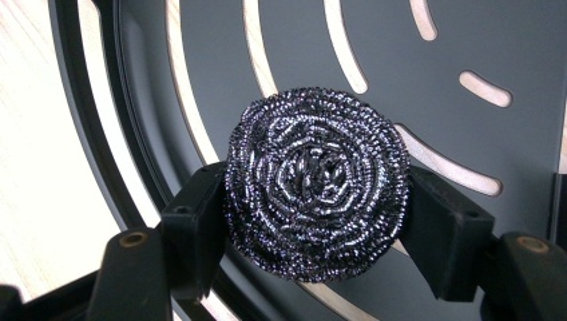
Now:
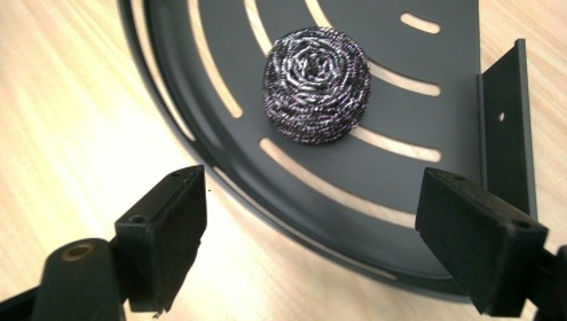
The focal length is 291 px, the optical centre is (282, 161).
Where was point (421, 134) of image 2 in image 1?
hidden
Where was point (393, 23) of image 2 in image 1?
[449, 84]
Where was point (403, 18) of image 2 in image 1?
[462, 78]
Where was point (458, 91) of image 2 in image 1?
[523, 192]
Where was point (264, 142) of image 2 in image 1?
hidden
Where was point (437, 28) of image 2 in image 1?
[507, 100]
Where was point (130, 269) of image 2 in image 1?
on the gripper
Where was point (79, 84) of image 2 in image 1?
[10, 117]
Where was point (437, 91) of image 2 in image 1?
[496, 188]
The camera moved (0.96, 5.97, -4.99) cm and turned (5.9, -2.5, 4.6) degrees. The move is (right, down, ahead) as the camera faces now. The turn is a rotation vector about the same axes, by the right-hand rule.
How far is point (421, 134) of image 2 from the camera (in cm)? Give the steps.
Same point in image 1: hidden, so can't triangulate
Depth ≈ 17.1 cm
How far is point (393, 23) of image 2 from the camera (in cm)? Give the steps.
Same point in image 1: (449, 84)
Lens distortion: small
Corrected for the turn = (449, 84) rotated by (-5.9, 2.5, -4.6) degrees = (456, 100)
Parallax in y = 100 - 23 = 77 px
Pixels from centre = 100 - 161 = -61 px
Depth = (focal length × move down - pixels from centre × move ahead) / parallax = (291 × 5.97 - (-61) × (-4.99)) / 77 = (1737.27 - 304.39) / 77 = 1432.88 / 77 = 18.6 cm
